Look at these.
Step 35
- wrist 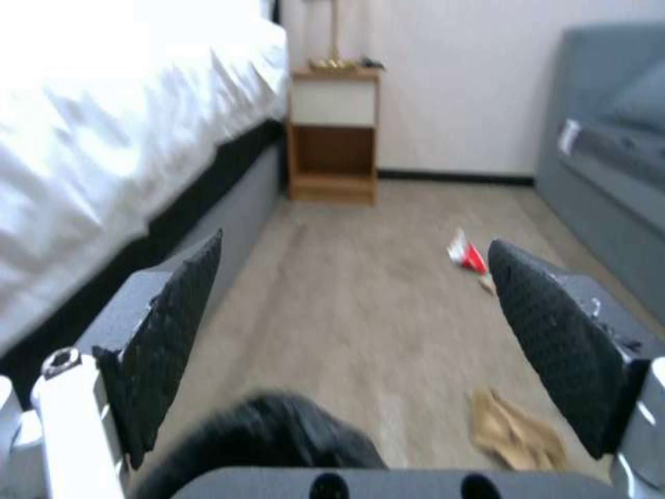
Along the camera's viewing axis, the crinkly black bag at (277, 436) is 334 mm out.
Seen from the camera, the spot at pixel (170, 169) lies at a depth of 655 mm.
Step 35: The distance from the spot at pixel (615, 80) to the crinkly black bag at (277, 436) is 1803 mm.
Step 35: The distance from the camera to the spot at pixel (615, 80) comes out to 1428 mm.
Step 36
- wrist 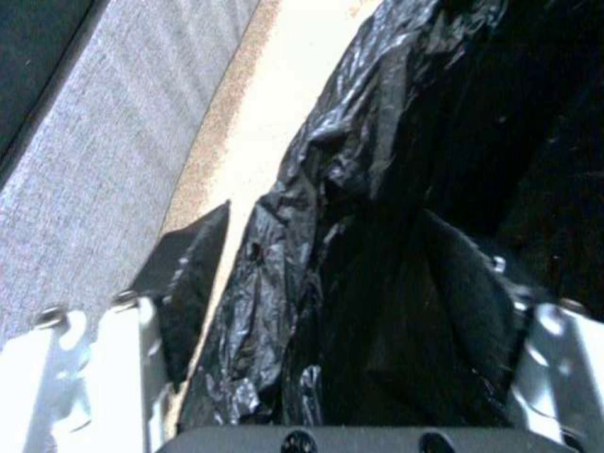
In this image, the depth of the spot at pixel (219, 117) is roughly 489 mm.
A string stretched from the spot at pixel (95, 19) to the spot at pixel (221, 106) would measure 212 mm.
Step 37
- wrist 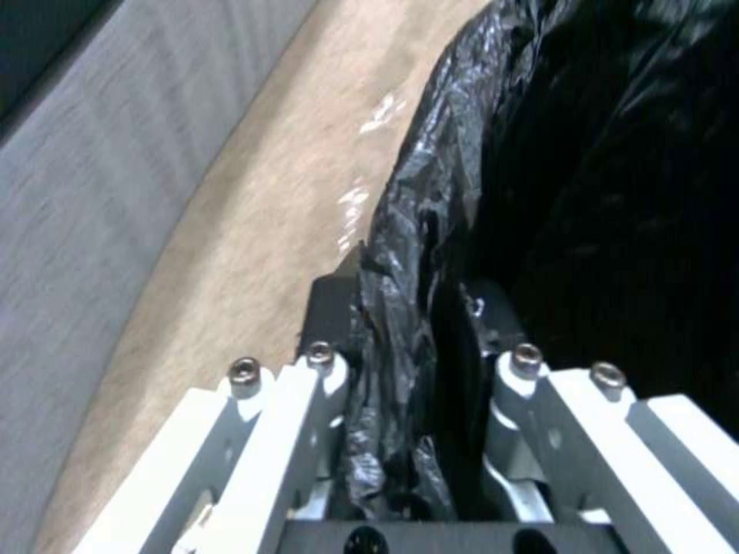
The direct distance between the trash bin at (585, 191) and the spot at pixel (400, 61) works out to 410 mm.
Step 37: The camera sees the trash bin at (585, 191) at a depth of 178 mm.
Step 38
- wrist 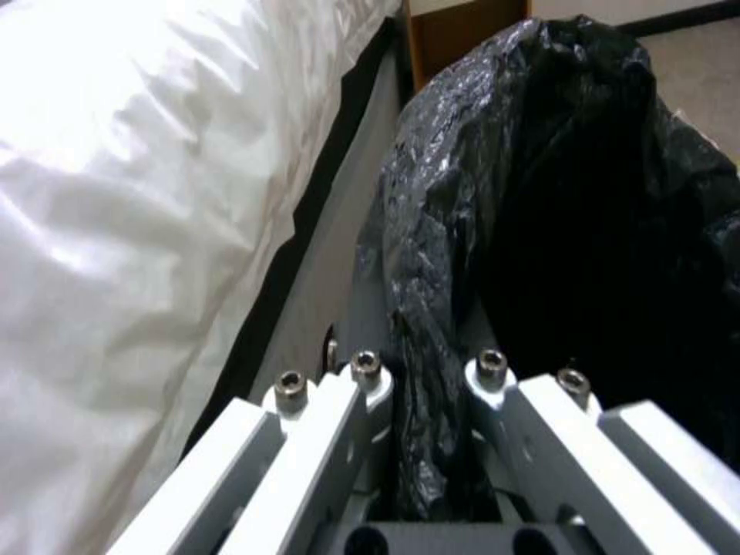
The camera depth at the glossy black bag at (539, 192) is 171 mm.
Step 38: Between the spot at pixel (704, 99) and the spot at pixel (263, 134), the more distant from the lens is the spot at pixel (704, 99).
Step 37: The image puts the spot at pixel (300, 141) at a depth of 497 mm.
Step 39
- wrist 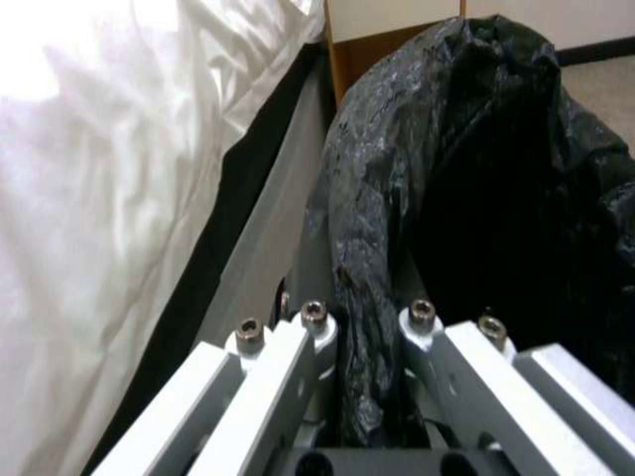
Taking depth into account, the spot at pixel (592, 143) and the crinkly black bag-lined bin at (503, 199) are 45 mm apart.
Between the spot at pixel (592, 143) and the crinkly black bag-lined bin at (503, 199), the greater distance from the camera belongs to the crinkly black bag-lined bin at (503, 199).
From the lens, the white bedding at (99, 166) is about 282 mm away.
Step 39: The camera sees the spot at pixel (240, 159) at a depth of 650 mm.
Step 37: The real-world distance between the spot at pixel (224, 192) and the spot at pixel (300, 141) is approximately 110 mm.
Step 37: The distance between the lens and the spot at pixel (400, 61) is 532 mm.
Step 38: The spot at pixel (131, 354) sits 286 mm from the camera.
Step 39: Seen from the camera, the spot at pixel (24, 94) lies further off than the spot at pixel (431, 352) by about 150 mm.
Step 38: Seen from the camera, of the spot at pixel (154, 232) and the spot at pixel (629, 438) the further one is the spot at pixel (154, 232).
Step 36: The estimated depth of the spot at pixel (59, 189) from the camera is 292 mm.
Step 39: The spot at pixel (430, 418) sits 92 mm from the camera.
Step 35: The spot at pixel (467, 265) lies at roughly 1174 mm from the camera.
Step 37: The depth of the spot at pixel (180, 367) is 390 mm.
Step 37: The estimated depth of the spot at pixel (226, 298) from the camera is 416 mm.
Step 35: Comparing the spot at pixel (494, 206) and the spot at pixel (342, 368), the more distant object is the spot at pixel (494, 206).
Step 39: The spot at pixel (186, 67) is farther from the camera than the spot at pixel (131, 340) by 92 mm.
